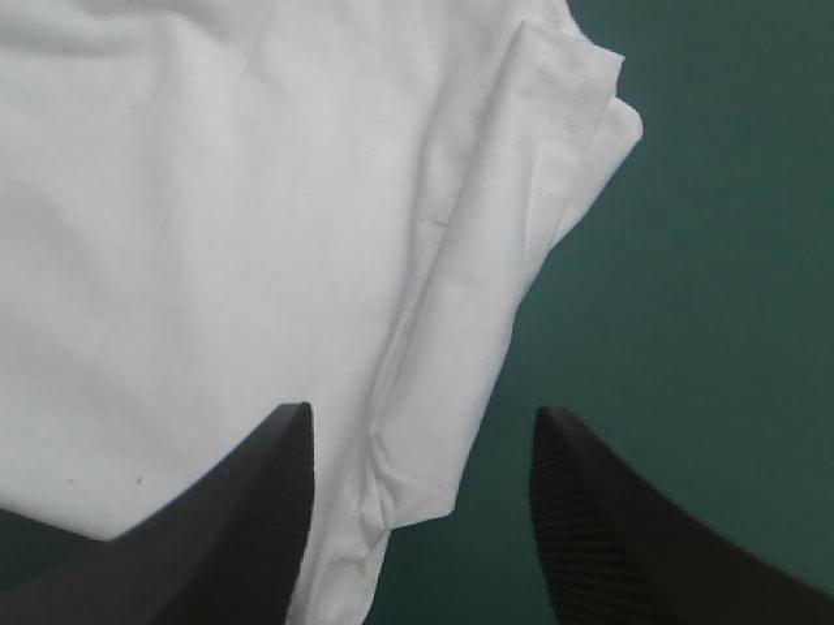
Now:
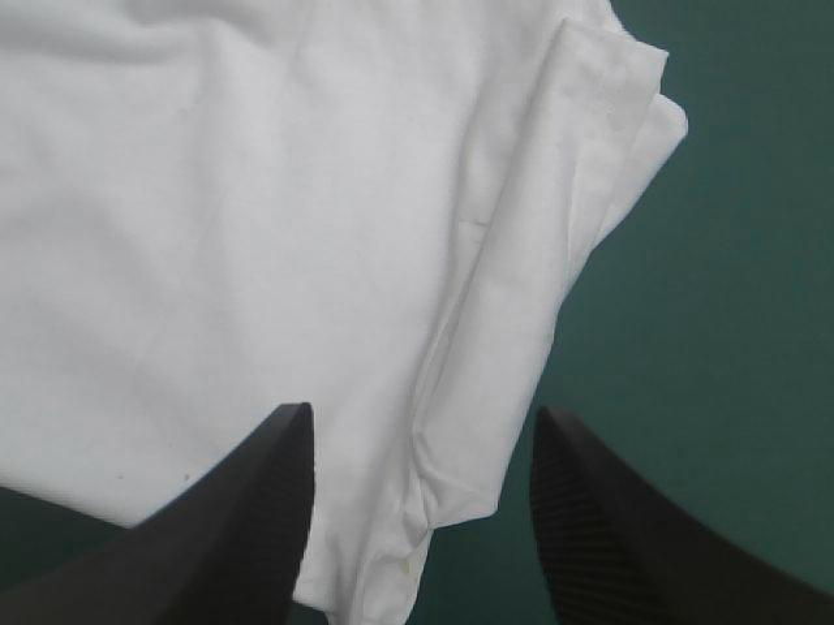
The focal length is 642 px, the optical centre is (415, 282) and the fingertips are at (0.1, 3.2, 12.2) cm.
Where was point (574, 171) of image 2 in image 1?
[531, 172]
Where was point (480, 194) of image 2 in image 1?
[439, 194]
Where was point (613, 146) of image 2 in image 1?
[570, 148]
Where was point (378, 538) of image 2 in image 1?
[335, 539]
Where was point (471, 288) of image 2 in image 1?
[429, 288]
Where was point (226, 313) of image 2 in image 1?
[180, 313]
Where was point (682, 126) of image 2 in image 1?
[637, 129]
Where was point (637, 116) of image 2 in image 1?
[594, 119]
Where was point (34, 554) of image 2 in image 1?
out of view
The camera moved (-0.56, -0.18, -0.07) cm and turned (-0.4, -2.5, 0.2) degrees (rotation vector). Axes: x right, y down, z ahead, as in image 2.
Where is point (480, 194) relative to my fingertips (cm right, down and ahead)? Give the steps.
Same point in image 1: (439, 194)
Lens distortion: small
With the camera's turn undone = (439, 194) rotated by (0.4, 2.5, -0.2) degrees = (467, 189)
Disparity in x = 467 - 480 = -13 px
Pixels from centre = 467 - 415 = 52 px
Depth = (focal length * move right - pixels from centre * move ahead) / disparity = (642 * (-0.56) - 52 * (-0.07)) / (-13) = (-359.52 - (-3.64)) / (-13) = -355.88 / (-13) = 27.4 cm
Right of the camera = (x - centre x) * depth / focal length = (480 - 415) * 27.4 / 642 = 2.8 cm
Down from the camera = (y - centre y) * depth / focal length = (194 - 282) * 27.4 / 642 = -3.8 cm
Offset = (right, down, depth) - fingertips = (2.8, -3.8, 27.4) - (0.1, 3.2, 12.2) = (2.7, -7.0, 15.2) cm
Would closing now pinch that exact spot? no
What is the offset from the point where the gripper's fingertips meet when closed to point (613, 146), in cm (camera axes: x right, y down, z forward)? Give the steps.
Same point in image 1: (570, 148)
Lens distortion: small
With the camera's turn undone = (570, 148) rotated by (0.4, 2.5, -0.2) degrees = (600, 141)
Disparity in x = 600 - 613 = -13 px
Pixels from centre = 600 - 415 = 185 px
Depth = (focal length * move right - pixels from centre * move ahead) / disparity = (642 * (-0.56) - 185 * (-0.07)) / (-13) = (-359.52 - (-12.95)) / (-13) = -346.57 / (-13) = 26.7 cm
Right of the camera = (x - centre x) * depth / focal length = (613 - 415) * 26.7 / 642 = 8.2 cm
Down from the camera = (y - centre y) * depth / focal length = (146 - 282) * 26.7 / 642 = -5.7 cm
Offset = (right, down, depth) - fingertips = (8.2, -5.7, 26.7) - (0.1, 3.2, 12.2) = (8.1, -8.9, 14.5) cm
Would closing now pinch that exact spot? no
